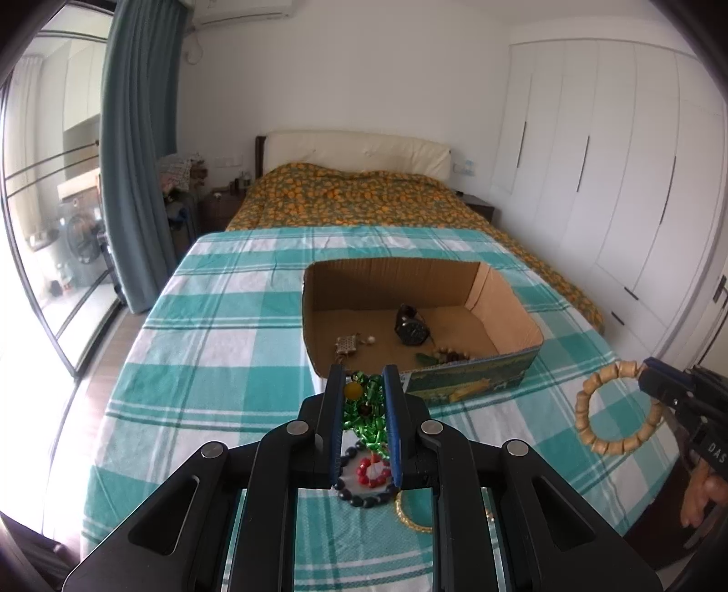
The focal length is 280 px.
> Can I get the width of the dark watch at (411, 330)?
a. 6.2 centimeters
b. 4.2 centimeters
b. 4.2 centimeters
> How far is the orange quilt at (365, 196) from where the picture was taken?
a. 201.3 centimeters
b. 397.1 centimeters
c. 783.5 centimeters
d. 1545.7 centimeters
a. 201.3 centimeters
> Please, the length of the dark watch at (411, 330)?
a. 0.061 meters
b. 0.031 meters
a. 0.061 meters
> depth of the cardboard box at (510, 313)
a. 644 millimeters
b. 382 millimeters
b. 382 millimeters
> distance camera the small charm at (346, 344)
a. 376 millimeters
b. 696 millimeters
a. 376 millimeters
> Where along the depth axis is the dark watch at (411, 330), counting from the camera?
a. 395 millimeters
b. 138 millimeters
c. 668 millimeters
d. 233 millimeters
a. 395 millimeters
